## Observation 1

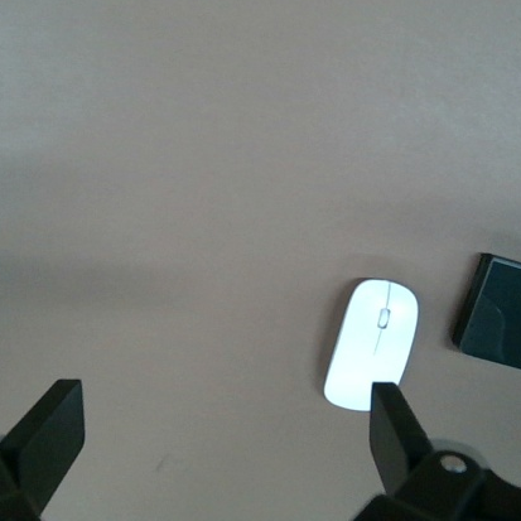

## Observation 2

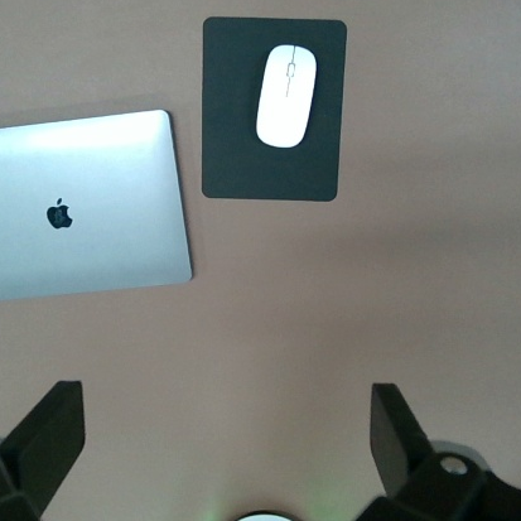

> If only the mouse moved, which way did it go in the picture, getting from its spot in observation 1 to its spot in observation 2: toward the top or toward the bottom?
toward the top
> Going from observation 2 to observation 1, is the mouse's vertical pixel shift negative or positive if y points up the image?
negative
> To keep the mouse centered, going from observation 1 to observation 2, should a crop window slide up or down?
up
